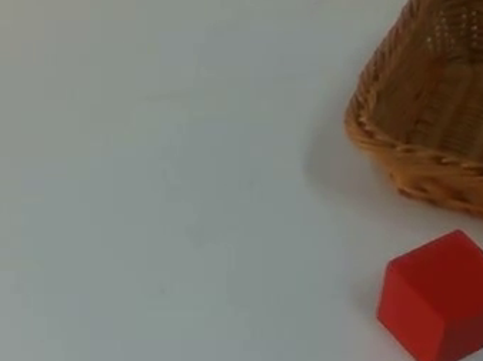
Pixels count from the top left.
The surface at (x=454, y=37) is 0.037 meters above the work surface.
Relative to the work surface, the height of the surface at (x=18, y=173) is 0.000 meters.
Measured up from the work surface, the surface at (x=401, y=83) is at 0.046 meters.
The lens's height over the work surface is 0.396 meters.
